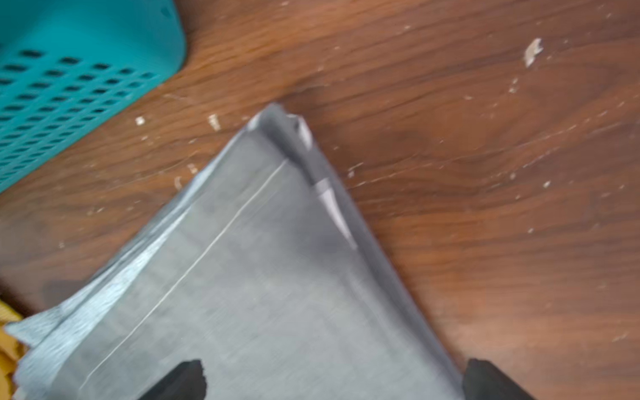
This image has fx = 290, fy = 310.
The range from the camera to pixel 419,46 is fourteen centimetres.
Measured from the camera, the farther of pixel 28,260 and pixel 102,61 is pixel 28,260.
Looking at pixel 12,225 and pixel 235,194, what sits nearer the lens is pixel 235,194.
The z-distance from the camera to pixel 286,243 is fifteen centimetres.
Relative to the camera, pixel 380,132 sits at a depth of fifteen centimetres.
The actual distance between pixel 28,260 and pixel 12,225 is close to three centimetres.
